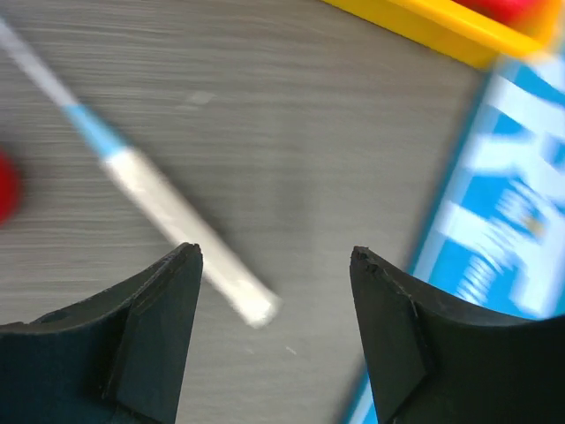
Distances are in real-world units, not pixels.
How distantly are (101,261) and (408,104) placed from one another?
28.0 centimetres

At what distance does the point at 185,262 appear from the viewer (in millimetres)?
125

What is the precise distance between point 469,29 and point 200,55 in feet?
0.645

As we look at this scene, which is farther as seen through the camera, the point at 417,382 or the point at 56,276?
the point at 56,276

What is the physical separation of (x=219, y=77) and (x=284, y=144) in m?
0.074

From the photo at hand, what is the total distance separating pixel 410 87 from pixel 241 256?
0.203 m

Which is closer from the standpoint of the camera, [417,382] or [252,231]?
[417,382]

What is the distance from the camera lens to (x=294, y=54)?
0.924 feet

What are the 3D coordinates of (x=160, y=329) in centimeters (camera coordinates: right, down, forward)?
(-3.5, 3.3, 9.7)

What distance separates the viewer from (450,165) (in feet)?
0.973

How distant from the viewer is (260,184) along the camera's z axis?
27.9 cm

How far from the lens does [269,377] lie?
28.1 centimetres

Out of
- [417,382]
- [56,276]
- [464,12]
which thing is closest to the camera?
[417,382]

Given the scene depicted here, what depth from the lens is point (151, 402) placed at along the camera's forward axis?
0.092 meters

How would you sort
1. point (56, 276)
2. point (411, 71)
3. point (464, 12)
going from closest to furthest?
point (464, 12) < point (56, 276) < point (411, 71)

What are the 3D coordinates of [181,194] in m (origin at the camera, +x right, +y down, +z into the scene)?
(-0.080, -0.015, 0.270)

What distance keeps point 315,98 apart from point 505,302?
0.234 metres

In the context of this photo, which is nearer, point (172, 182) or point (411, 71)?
point (172, 182)

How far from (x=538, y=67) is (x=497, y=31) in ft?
0.293

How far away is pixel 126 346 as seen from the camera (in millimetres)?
76

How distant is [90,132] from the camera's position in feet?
0.794

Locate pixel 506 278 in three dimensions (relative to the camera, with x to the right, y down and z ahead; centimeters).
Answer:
(18.7, 5.4, 28.8)

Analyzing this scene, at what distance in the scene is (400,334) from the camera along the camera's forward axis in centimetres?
8.5
